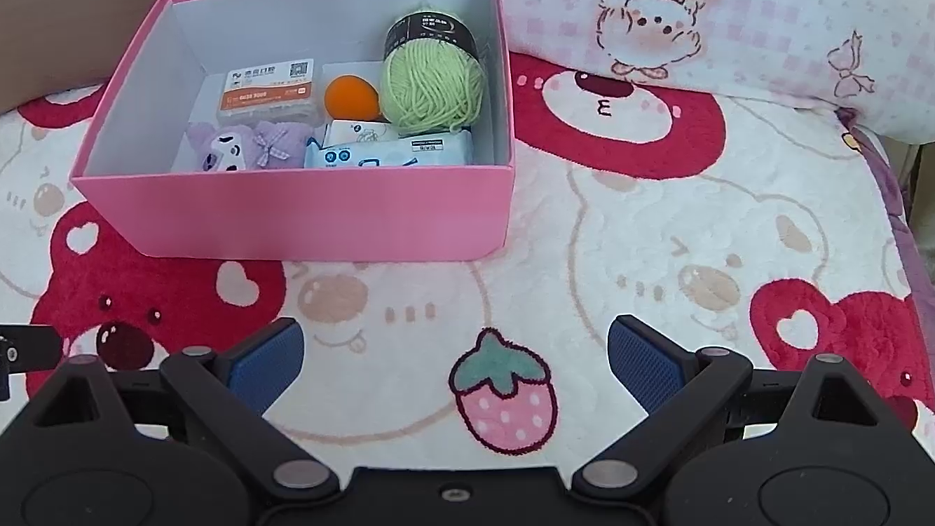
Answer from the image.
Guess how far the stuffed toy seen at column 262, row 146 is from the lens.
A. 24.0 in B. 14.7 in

B

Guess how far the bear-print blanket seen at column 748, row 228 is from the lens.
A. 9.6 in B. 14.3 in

B

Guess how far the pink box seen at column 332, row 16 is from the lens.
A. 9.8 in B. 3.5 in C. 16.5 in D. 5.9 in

C

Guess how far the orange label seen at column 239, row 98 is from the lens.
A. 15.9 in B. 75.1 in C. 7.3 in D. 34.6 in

A

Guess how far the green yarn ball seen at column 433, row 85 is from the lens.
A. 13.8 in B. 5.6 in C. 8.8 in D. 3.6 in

A

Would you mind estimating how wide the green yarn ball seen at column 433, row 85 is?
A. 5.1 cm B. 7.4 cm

B

